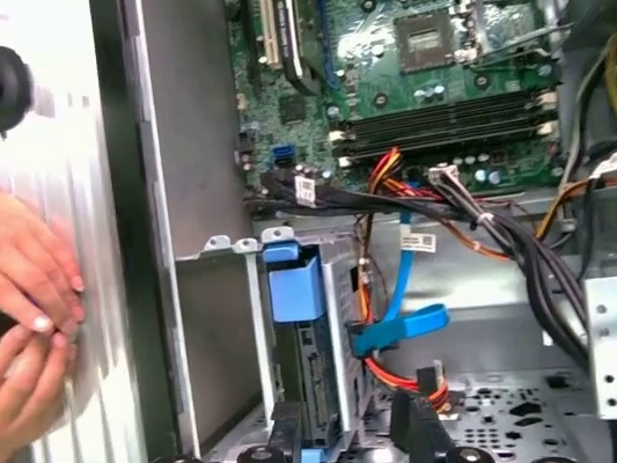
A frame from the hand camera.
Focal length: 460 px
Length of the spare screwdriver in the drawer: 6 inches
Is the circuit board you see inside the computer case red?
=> No, it's green.
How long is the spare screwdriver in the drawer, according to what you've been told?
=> The spare screwdriver in the drawer is 6 inches long.
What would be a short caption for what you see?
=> Inside an open desktop computer case
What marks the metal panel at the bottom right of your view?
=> Many punched holes
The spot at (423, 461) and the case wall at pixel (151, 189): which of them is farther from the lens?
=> case wall at pixel (151, 189)
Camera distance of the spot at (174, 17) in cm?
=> 31.4
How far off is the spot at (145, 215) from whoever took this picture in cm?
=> 23.6
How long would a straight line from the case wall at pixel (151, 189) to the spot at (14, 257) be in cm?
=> 26.3
